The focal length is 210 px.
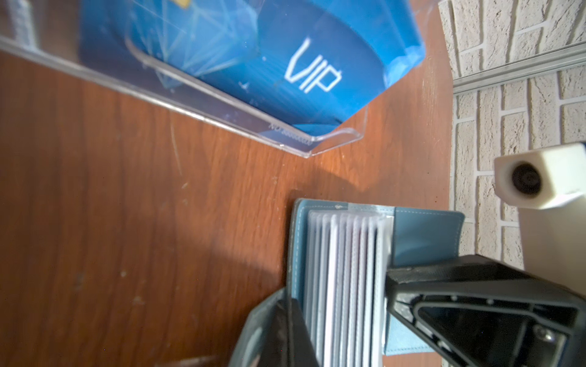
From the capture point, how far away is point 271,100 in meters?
0.072

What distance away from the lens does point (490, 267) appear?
0.139m

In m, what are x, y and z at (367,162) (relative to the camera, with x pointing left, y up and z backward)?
(-0.067, 0.022, -0.172)

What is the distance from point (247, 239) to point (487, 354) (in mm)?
147

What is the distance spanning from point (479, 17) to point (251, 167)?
24.76 inches

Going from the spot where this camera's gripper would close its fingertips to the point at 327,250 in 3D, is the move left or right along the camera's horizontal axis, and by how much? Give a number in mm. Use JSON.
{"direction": "right", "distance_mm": 19}

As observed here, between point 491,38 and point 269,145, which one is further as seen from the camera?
point 491,38

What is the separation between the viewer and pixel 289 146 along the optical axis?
0.330ft

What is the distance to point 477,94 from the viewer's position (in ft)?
1.907

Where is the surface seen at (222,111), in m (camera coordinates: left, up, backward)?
(0.022, 0.025, -0.071)

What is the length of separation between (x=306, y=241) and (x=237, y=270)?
3.5cm

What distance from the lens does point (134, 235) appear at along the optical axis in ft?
0.192

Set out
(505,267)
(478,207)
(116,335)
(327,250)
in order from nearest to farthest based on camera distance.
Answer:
1. (116,335)
2. (327,250)
3. (505,267)
4. (478,207)

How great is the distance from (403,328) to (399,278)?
2.8 centimetres

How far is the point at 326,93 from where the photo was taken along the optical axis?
7.6 centimetres

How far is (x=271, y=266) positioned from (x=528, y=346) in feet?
0.453

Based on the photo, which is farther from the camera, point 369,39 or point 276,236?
point 276,236

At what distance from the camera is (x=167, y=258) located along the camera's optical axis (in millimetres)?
65

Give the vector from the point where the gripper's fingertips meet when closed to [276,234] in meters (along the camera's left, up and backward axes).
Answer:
(0.004, 0.031, -0.004)

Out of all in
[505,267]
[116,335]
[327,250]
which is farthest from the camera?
[505,267]

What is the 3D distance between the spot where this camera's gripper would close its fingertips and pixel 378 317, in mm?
43

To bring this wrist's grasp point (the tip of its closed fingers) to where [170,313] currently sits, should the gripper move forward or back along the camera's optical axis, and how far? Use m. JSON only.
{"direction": "back", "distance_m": 0.028}

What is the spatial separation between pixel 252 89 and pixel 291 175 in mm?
47

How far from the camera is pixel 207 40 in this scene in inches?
2.01

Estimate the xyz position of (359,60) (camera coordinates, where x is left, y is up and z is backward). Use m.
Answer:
(-0.024, 0.040, -0.068)

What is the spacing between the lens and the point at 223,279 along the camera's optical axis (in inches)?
3.10

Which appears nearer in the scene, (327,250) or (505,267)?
(327,250)
